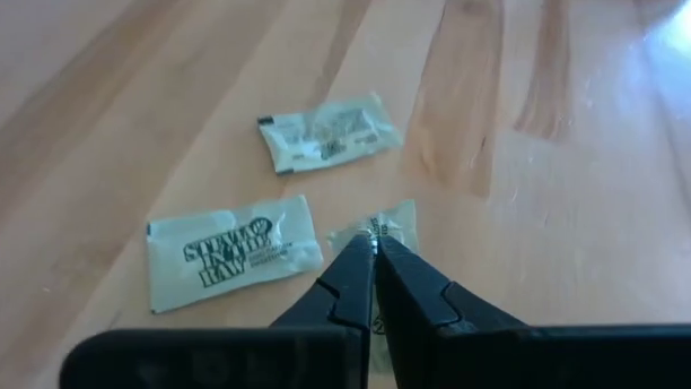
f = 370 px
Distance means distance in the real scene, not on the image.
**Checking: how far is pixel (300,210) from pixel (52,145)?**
about 10.8 cm

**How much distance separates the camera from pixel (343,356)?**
about 3.5 cm

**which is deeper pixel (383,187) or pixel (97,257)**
pixel (383,187)

